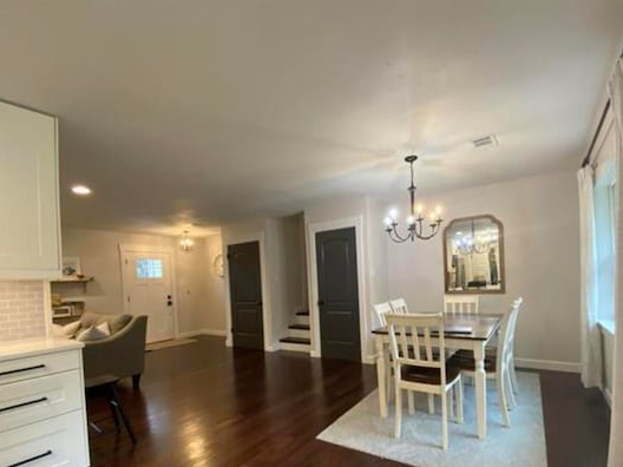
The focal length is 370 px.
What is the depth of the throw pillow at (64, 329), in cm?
445.7
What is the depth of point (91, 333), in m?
3.930
